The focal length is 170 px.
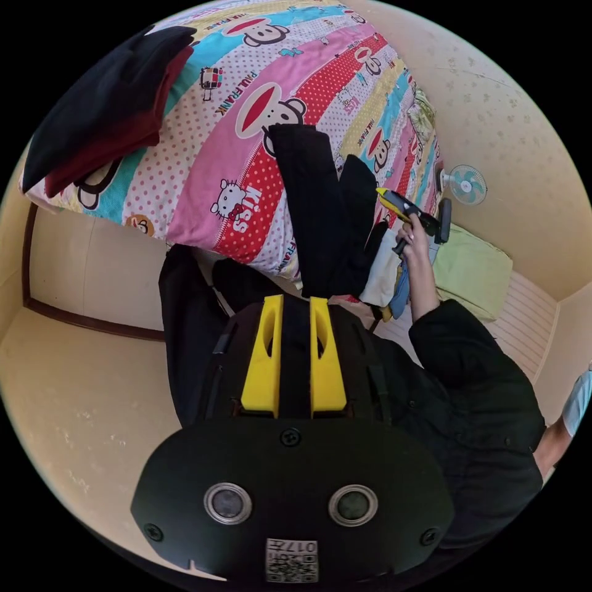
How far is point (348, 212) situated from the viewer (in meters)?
0.47

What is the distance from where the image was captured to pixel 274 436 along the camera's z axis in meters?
0.05

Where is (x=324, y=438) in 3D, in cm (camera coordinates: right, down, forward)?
(0.9, 4.3, 4.6)

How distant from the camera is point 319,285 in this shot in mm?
551

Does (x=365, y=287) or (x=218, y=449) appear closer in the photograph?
(x=218, y=449)

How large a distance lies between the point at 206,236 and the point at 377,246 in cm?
62.7

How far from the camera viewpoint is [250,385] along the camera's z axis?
0.07 m

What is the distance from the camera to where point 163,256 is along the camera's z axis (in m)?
0.69

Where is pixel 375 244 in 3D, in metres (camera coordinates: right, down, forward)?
(0.320, -0.244, 0.655)

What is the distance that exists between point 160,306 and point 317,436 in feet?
3.52

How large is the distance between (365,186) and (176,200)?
20.79 inches

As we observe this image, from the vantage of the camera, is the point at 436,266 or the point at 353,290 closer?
the point at 353,290

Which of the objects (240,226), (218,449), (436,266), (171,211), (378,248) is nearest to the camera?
(218,449)

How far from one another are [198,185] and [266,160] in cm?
15.7

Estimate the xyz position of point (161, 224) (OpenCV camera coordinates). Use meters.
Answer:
(-0.261, -0.151, 0.250)

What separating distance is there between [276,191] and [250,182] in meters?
0.07

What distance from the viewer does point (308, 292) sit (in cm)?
56.9

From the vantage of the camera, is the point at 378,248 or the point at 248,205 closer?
the point at 248,205

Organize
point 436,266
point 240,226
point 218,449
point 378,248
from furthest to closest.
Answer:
point 436,266
point 378,248
point 240,226
point 218,449

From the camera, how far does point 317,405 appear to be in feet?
0.20

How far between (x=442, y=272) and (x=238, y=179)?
235.1 centimetres

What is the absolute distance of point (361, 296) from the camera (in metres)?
0.73

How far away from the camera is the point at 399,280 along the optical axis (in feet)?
2.73
